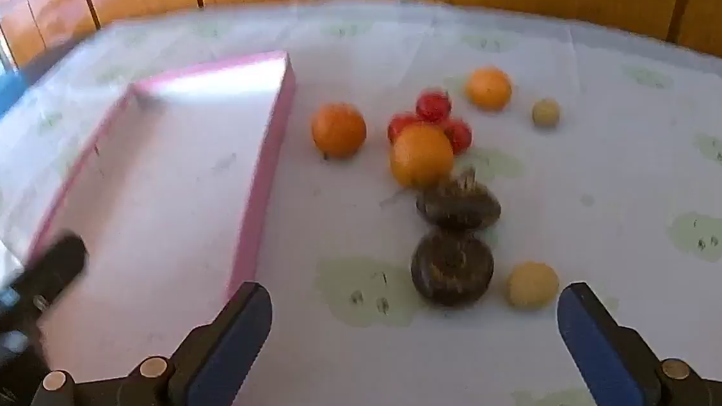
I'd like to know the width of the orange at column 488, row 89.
Roughly 0.034 metres
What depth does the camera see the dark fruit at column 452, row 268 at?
Roughly 0.170 metres
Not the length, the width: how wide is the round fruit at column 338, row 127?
Roughly 0.036 metres
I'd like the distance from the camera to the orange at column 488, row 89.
Roughly 0.272 metres
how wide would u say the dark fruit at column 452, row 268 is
Roughly 0.038 metres
